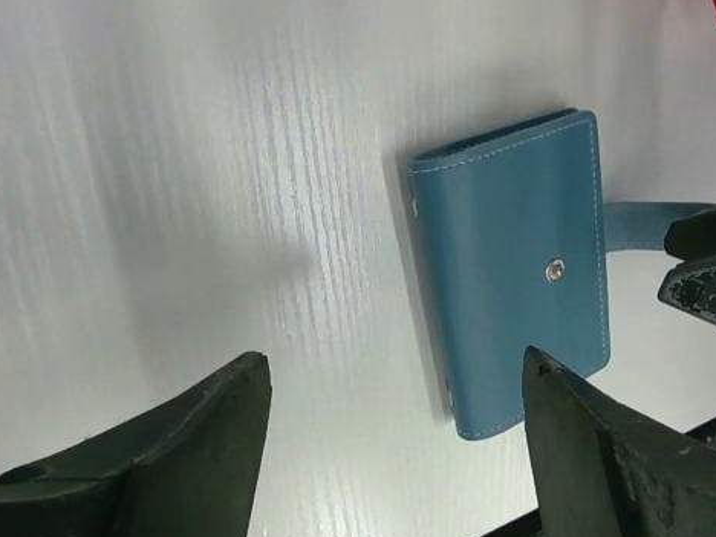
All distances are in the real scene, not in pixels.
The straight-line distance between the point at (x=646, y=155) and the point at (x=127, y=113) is 20.4 centimeters.
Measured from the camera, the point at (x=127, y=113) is 15.3 centimeters away.
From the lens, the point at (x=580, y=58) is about 21.9 centimeters away.
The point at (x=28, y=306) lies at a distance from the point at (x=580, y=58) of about 19.8 centimeters.
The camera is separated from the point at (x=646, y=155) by 24.8 centimeters.
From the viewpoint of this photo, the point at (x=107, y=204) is 15.5 centimeters away.
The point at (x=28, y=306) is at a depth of 15.2 centimeters.
